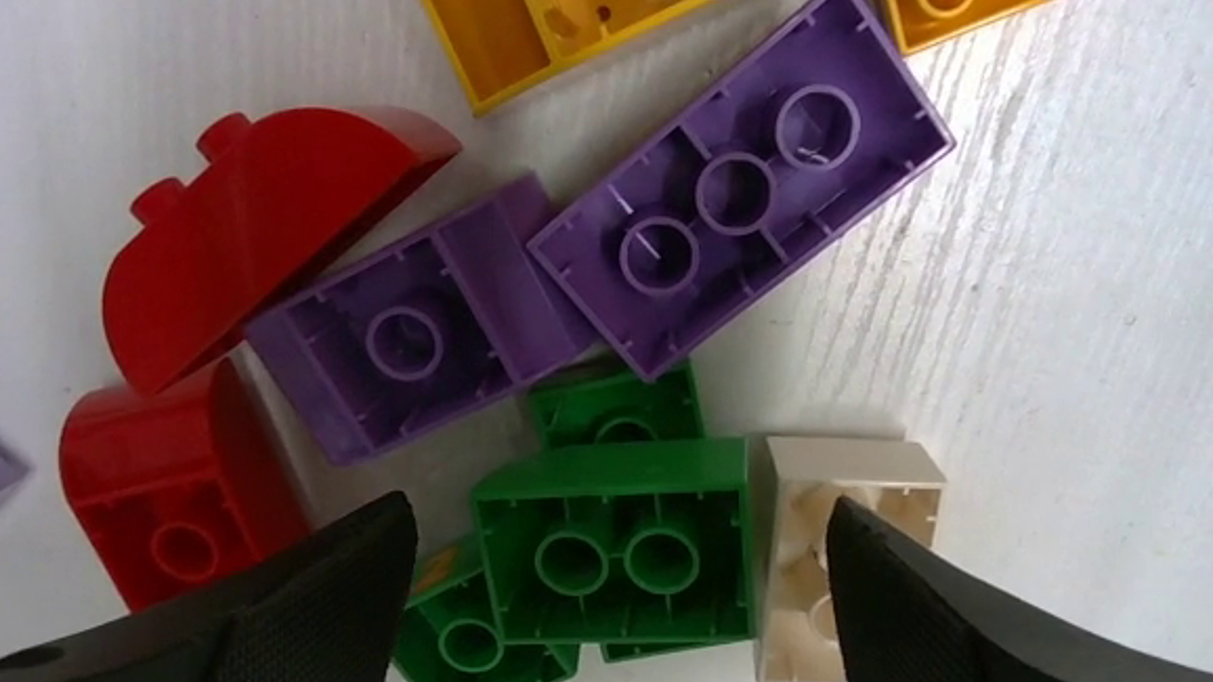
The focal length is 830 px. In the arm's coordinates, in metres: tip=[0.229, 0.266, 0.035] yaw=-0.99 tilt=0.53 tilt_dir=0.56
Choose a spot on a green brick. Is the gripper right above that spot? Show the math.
Green brick: at (609, 563)
Where the gripper would land: (616, 515)
Error right in the picture ≈ 0.000 m
Error up in the picture ≈ -0.006 m
Picture right, in the arm's axes = (cos(yaw), sin(yaw)) = (cos(-0.99), sin(-0.99)) = (0.549, -0.836)
Picture up, in the arm's axes = (-sin(yaw), cos(yaw)) = (0.836, 0.549)
Move = error right × picture right + error up × picture up = 0.000 × (0.549, -0.836) + (-0.006) × (0.836, 0.549) = (-0.005, -0.003) m
Goal = tip + move = (0.229, 0.266) + (-0.005, -0.003) = (0.224, 0.263) m
Distance to move = √((-0.005)² + (-0.003)²) = 0.006 m
Lined up (within 0.02 m)? 0.006 < 0.02, so yes
